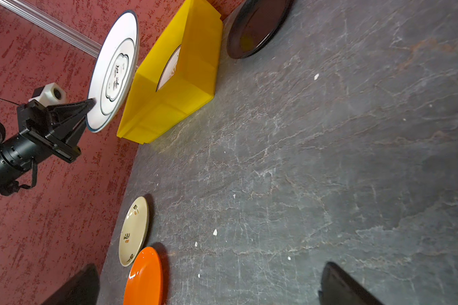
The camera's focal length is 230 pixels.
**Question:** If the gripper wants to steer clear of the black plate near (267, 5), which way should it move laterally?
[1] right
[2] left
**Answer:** 2

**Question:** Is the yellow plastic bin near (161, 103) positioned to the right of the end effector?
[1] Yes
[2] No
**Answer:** 2

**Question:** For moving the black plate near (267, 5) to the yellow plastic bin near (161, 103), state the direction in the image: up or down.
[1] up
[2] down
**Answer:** 2

